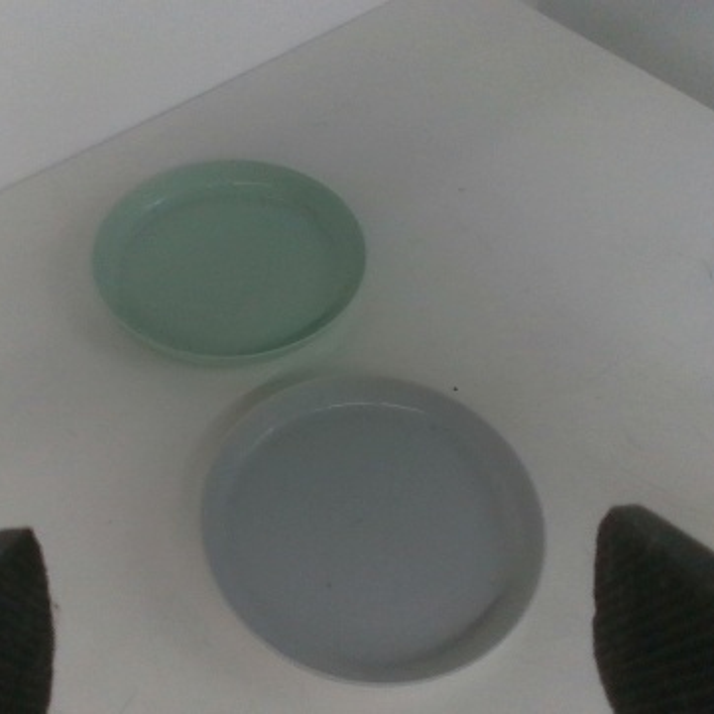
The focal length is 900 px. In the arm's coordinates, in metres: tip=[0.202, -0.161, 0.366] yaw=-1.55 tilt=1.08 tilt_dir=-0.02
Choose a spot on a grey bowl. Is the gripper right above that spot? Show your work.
Grey bowl: pixel (371, 520)
Going straight down, the gripper lands: below the picture
Offset right in the picture: about 0.057 m
Offset up in the picture: about 0.215 m
Picture right, in the arm's axes = (cos(yaw), sin(yaw)) = (cos(-1.55), sin(-1.55)) = (0.021, -1.000)
Picture up, in the arm's axes = (-sin(yaw), cos(yaw)) = (1.000, 0.021)
Move = offset right * picture right + offset up * picture up = 0.057 * (0.021, -1.000) + 0.215 * (1.000, 0.021) = (0.216, -0.052) m
New position = tip + move = (0.202, -0.161) + (0.216, -0.052) = (0.418, -0.213) m
Distance to move = sqrt(0.216^2 + (-0.052)^2) = 0.222 m
Lined up (within 0.02 m)? 0.222 >= 0.02, so no
